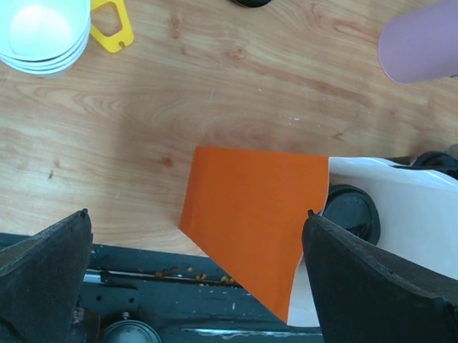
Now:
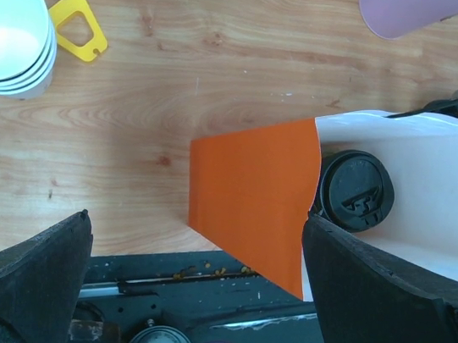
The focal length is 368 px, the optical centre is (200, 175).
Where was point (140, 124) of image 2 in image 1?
[150, 122]
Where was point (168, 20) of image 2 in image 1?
[196, 27]
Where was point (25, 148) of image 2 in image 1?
[35, 125]
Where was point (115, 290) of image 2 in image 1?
[97, 279]
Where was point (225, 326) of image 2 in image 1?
[196, 330]
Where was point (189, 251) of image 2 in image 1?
[174, 252]
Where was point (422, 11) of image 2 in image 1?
[436, 65]
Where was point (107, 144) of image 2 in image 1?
[115, 135]
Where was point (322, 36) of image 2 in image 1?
[338, 69]
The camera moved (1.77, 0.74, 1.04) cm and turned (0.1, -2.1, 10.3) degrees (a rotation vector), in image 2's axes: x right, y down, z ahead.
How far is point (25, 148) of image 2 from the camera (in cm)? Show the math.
Same point in image 1: (35, 125)
Lens distortion: small
Without the rotation = (35, 125) rotated by (-0.1, 2.1, -10.3) degrees = (45, 155)
Disparity in x = 45 - 25 = 20 px
Pixels from centre = 45 - 200 = -155 px
Depth = (focal length · move right - pixels from centre · move ahead) / disparity = (368 · 1.77 - (-155) · 1.04) / 20 = (651.36 - (-161.2)) / 20 = 812.56 / 20 = 40.6 cm
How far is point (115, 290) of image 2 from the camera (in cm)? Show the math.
Same point in image 1: (97, 279)
Lens distortion: small
Without the rotation = (97, 279) rotated by (-0.1, 2.1, -10.3) degrees = (131, 294)
Disparity in x = 131 - 115 = 16 px
Pixels from centre = 131 - 200 = -69 px
Depth = (focal length · move right - pixels from centre · move ahead) / disparity = (368 · 1.77 - (-69) · 1.04) / 16 = (651.36 - (-71.76)) / 16 = 723.12 / 16 = 45.2 cm
